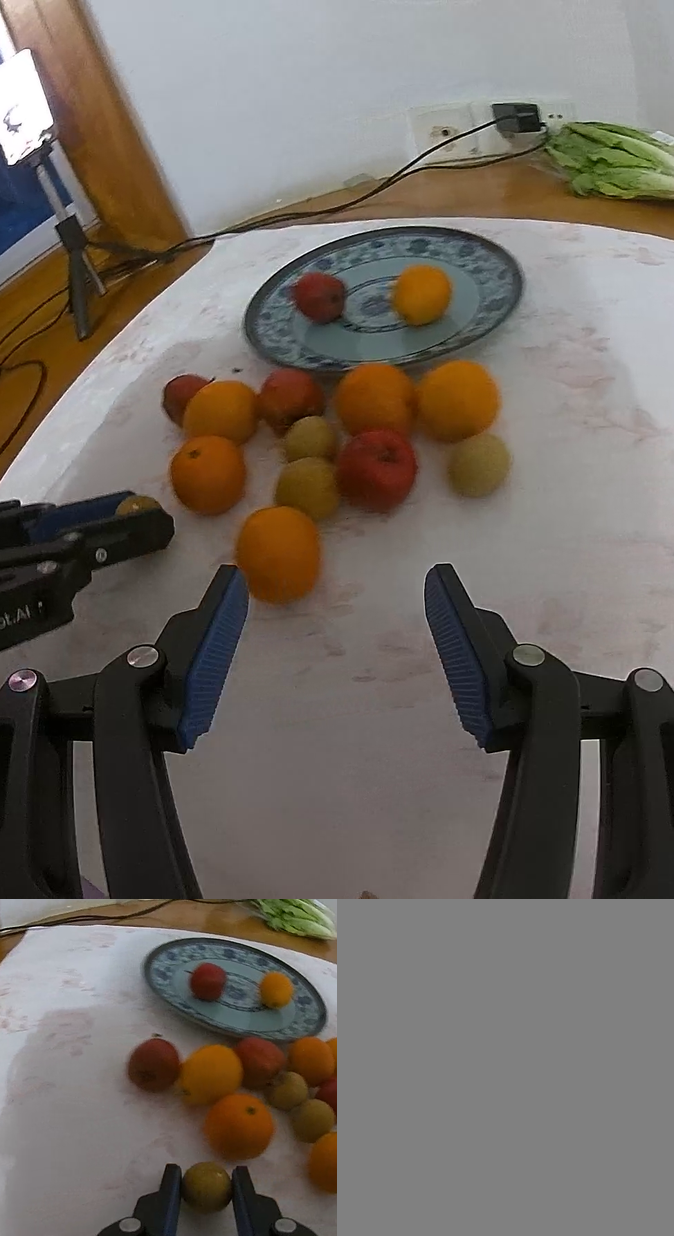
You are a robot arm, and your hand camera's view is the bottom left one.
What's the length of the vector from the point at x=126, y=1219 to the orange at x=276, y=989? Around 21.1 centimeters.
At what distance from the camera does the blue-patterned plate at x=304, y=1023 appear? 21.9 centimeters or so.
Which is more close to camera, the point at x=176, y=1191 or the red apple at x=208, y=981? Should be the point at x=176, y=1191.
how far is it the point at x=291, y=1138 to the blue-patterned plate at x=304, y=1023 Around 11.7 centimeters, point to point.
Quick one: the point at x=285, y=1123 nearer the lens than the orange at x=276, y=989? Yes.
How much farther than the point at x=261, y=1203 is the point at x=291, y=1138 from the camera? The gap is 6.9 centimeters.
In the actual world, the point at x=285, y=1123 is how far from the red apple at x=208, y=981? My estimate is 12.2 centimeters.
